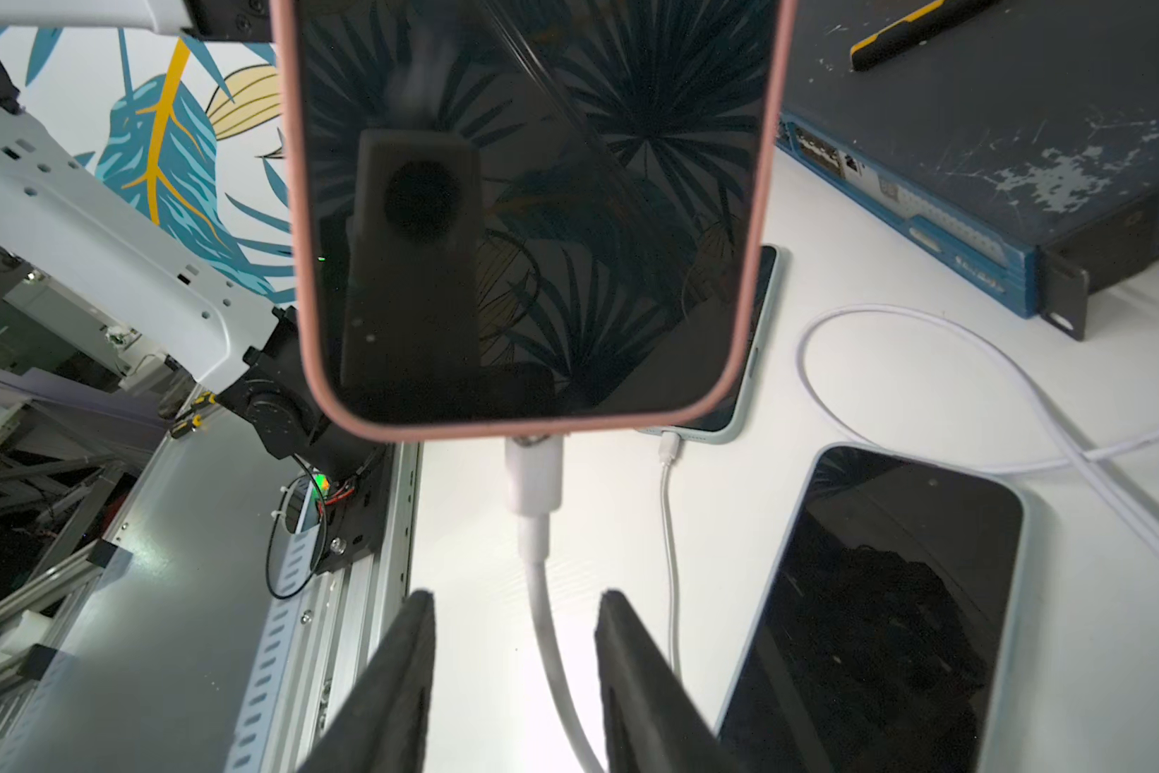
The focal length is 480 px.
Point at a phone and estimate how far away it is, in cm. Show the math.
Location: (529, 167)
Endpoints: (289, 186), (769, 186)
Span in pixels = 769 - 289 = 480 px
True span ≈ 7.0 cm
Depth = focal length × true span / span in pixels = 480 × 7.0 / 480 = 7.0 cm
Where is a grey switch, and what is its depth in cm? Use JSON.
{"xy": [1020, 146], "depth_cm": 23.7}
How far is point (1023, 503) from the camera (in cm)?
18.2
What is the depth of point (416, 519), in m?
0.380
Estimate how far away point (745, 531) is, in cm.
24.1
